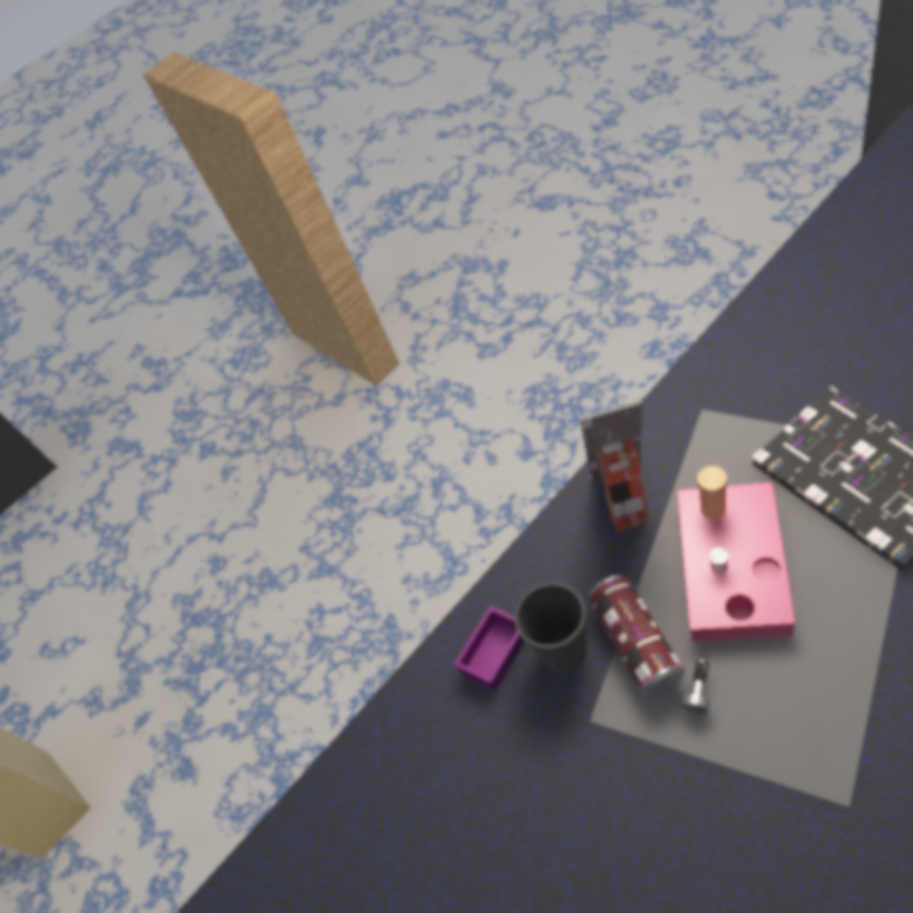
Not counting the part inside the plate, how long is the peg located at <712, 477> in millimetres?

65

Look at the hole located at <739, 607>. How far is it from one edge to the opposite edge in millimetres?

33

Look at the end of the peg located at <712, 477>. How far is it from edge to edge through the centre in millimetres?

32

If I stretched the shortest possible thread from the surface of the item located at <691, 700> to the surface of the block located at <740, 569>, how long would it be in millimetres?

30

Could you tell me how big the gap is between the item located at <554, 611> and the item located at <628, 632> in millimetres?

21

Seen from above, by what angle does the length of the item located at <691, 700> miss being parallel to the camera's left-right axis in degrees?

72

